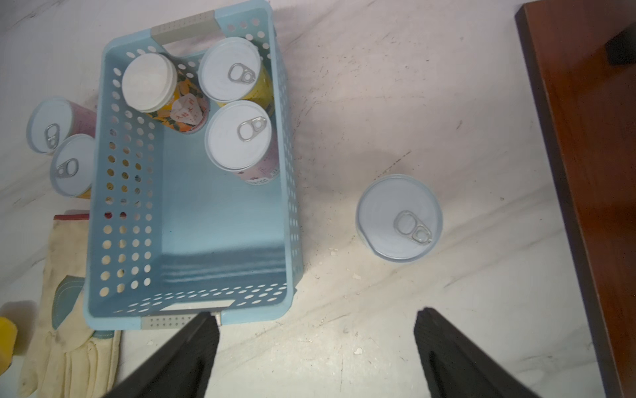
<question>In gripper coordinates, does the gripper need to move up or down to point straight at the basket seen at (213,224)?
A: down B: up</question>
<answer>A</answer>
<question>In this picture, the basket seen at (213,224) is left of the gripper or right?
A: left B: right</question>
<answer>A</answer>
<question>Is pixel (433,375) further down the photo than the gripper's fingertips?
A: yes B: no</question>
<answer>A</answer>
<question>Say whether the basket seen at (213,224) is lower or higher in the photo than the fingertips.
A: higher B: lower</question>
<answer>A</answer>
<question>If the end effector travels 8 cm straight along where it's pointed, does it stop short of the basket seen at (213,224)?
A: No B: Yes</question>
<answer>B</answer>
